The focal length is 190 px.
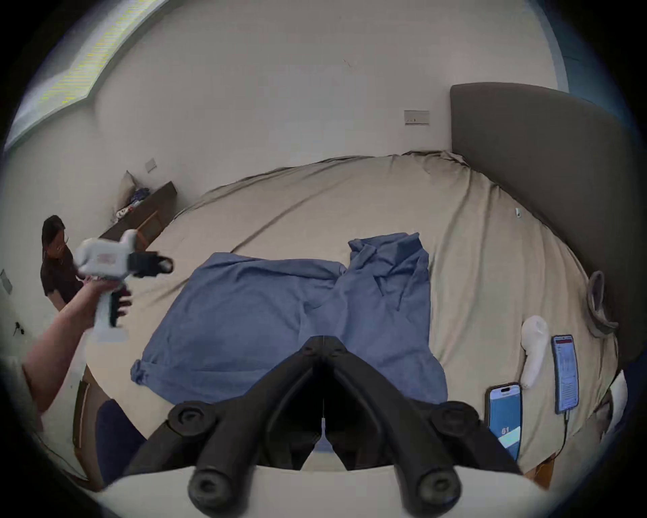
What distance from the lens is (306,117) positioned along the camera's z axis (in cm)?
98.4

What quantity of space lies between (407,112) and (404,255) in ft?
3.639

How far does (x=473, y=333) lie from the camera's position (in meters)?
0.249

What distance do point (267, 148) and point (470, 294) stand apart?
1350mm

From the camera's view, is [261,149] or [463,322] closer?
[463,322]

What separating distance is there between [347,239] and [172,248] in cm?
81.3

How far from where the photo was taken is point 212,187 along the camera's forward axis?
1.335 metres

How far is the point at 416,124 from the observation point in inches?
37.01

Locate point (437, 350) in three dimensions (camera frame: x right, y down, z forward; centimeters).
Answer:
(18.4, 14.6, 25.0)

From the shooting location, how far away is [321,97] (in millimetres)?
890

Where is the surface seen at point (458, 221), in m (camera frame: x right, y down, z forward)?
(0.391, -0.110, 0.461)

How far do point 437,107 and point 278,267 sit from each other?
1356 millimetres

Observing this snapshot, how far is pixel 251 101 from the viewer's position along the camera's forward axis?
0.897 metres

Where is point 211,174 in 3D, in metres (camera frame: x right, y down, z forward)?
(-0.887, -0.674, 1.259)

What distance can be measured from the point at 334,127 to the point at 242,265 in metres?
1.046

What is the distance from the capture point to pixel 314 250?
49.2 centimetres

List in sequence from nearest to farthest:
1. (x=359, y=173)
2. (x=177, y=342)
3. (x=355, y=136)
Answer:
1. (x=177, y=342)
2. (x=359, y=173)
3. (x=355, y=136)

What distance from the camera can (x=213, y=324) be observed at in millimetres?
366

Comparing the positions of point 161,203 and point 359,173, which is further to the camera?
point 161,203

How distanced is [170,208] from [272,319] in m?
1.765

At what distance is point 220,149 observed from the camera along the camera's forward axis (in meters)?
1.122

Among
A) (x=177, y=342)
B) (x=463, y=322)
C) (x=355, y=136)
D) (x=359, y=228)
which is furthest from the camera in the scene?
(x=355, y=136)

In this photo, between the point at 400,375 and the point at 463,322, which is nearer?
the point at 400,375
